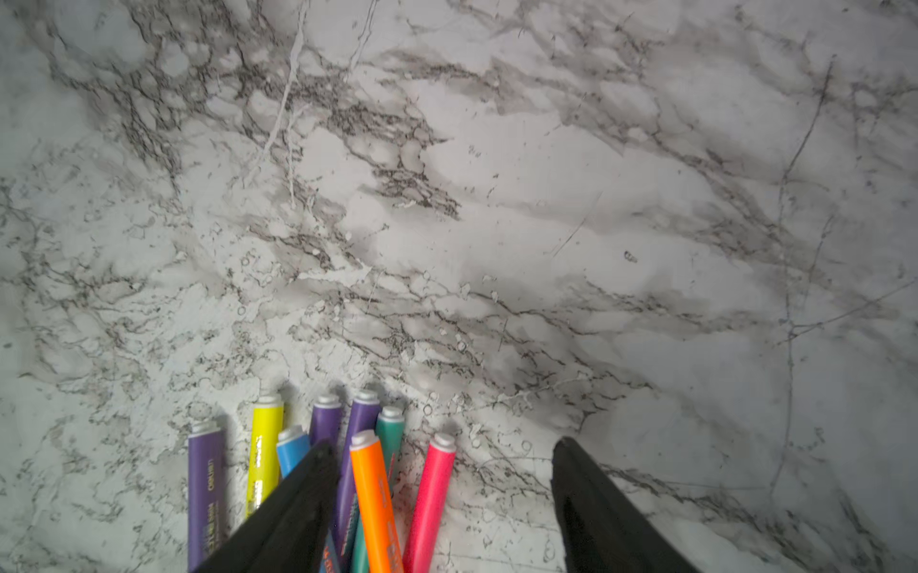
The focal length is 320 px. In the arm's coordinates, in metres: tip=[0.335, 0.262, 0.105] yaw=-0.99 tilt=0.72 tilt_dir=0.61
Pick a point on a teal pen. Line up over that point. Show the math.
Teal pen: at (390, 422)
Spot straight below the gripper: (454, 414)
Offset right in the image ~ -0.036 m
Offset up in the image ~ -0.002 m
Image right, in the arm's axes = (cos(yaw), sin(yaw)) = (cos(-0.99), sin(-0.99)) = (0.549, -0.836)
Image up, in the arm's axes = (-sin(yaw), cos(yaw)) = (0.836, 0.549)
Move = offset right * image right + offset up * image up = -0.036 * (0.549, -0.836) + (-0.002) * (0.836, 0.549) = (-0.021, 0.029) m
Goal = tip + move = (0.335, 0.262) + (-0.021, 0.029) = (0.314, 0.291) m
Length of the move = sqrt((-0.021)**2 + 0.029**2) = 0.036 m
Lined up to begin with (within 0.02 m)? 0.036 >= 0.02, so no
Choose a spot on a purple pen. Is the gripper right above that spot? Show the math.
Purple pen: at (365, 410)
Spot straight below the gripper: (454, 414)
Offset right in the image ~ -0.051 m
Offset up in the image ~ 0.003 m
Image right, in the arm's axes = (cos(yaw), sin(yaw)) = (cos(-0.99), sin(-0.99)) = (0.549, -0.836)
Image up, in the arm's axes = (-sin(yaw), cos(yaw)) = (0.836, 0.549)
Move = offset right * image right + offset up * image up = -0.051 * (0.549, -0.836) + 0.003 * (0.836, 0.549) = (-0.025, 0.044) m
Goal = tip + move = (0.335, 0.262) + (-0.025, 0.044) = (0.310, 0.306) m
Length of the move = sqrt((-0.025)**2 + 0.044**2) = 0.051 m
Lined up (within 0.02 m)? 0.051 >= 0.02, so no
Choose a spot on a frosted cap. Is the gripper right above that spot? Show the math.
Frosted cap: at (365, 438)
Spot straight below the gripper: (454, 414)
Offset right in the image ~ -0.045 m
Offset up in the image ~ -0.007 m
Image right, in the arm's axes = (cos(yaw), sin(yaw)) = (cos(-0.99), sin(-0.99)) = (0.549, -0.836)
Image up, in the arm's axes = (-sin(yaw), cos(yaw)) = (0.836, 0.549)
Move = offset right * image right + offset up * image up = -0.045 * (0.549, -0.836) + (-0.007) * (0.836, 0.549) = (-0.031, 0.034) m
Goal = tip + move = (0.335, 0.262) + (-0.031, 0.034) = (0.304, 0.296) m
Length of the move = sqrt((-0.031)**2 + 0.034**2) = 0.046 m
Lined up (within 0.02 m)? 0.046 >= 0.02, so no
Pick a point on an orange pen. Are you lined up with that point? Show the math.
Orange pen: at (374, 498)
Spot straight below the gripper: (454, 414)
Offset right in the image ~ -0.040 m
Offset up in the image ~ -0.034 m
Image right, in the arm's axes = (cos(yaw), sin(yaw)) = (cos(-0.99), sin(-0.99)) = (0.549, -0.836)
Image up, in the arm's axes = (-sin(yaw), cos(yaw)) = (0.836, 0.549)
Move = offset right * image right + offset up * image up = -0.040 * (0.549, -0.836) + (-0.034) * (0.836, 0.549) = (-0.050, 0.015) m
Goal = tip + move = (0.335, 0.262) + (-0.050, 0.015) = (0.285, 0.277) m
Length of the move = sqrt((-0.050)**2 + 0.015**2) = 0.052 m
Lined up (within 0.02 m)? 0.052 >= 0.02, so no
